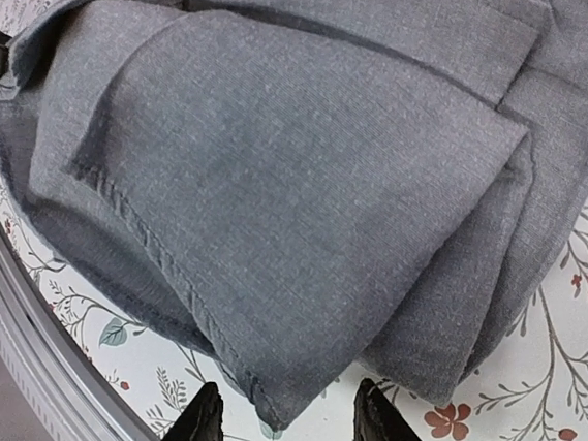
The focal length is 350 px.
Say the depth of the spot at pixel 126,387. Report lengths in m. 0.17 m, roughly.
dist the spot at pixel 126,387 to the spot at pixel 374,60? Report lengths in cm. Approximately 20 cm.
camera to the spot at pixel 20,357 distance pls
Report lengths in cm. Maybe 24 cm.
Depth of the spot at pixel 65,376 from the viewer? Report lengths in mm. Its depth is about 203 mm.
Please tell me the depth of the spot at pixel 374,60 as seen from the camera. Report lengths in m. Approximately 0.08 m.
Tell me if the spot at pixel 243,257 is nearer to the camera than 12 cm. Yes
